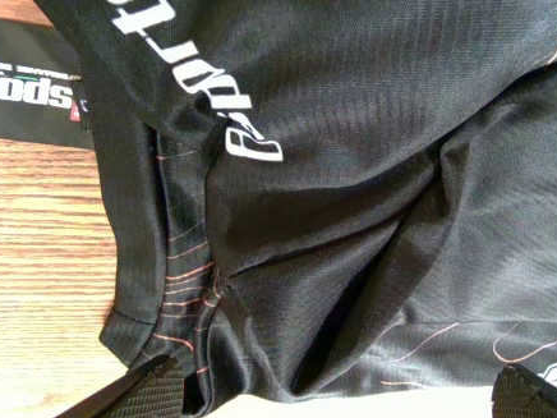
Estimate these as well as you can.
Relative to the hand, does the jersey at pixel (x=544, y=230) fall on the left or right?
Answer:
right
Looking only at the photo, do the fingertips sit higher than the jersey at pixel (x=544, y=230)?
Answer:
No.
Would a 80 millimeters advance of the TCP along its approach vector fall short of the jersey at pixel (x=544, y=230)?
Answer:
No.
